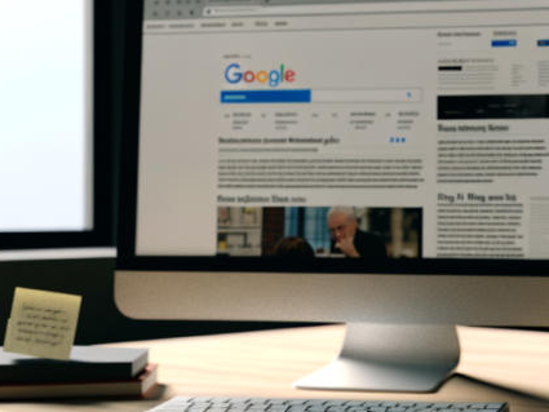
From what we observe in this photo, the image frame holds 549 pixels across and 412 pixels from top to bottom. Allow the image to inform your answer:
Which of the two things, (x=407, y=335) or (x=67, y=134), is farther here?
(x=67, y=134)

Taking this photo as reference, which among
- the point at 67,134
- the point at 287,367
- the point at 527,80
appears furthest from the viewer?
the point at 67,134

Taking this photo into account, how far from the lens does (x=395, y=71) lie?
3.55 feet

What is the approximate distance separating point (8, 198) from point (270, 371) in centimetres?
140

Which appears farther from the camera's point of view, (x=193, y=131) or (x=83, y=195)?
(x=83, y=195)

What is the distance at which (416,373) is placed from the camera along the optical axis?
1085mm

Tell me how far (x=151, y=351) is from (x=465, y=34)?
2.04ft

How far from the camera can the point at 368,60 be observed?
3.58ft

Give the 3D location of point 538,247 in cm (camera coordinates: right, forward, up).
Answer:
(28, 102, -4)

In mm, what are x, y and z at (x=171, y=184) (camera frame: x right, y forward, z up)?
(-115, 1153, 25)

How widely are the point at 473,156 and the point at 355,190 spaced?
13cm

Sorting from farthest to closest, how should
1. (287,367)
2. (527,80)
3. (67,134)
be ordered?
(67,134) → (287,367) → (527,80)

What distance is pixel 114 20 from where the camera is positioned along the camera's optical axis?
2.49 metres

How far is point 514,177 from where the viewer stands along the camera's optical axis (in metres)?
1.03

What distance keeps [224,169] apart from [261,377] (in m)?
0.24

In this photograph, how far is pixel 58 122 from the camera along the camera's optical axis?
2.50m

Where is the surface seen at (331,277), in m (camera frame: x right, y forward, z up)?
(0.06, 1.09, -0.08)

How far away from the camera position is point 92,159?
251 centimetres

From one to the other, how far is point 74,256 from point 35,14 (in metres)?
0.65

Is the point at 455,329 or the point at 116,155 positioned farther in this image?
the point at 116,155

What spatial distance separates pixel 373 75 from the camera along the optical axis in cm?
109

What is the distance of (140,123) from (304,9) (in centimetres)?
23

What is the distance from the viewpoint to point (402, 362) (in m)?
1.13
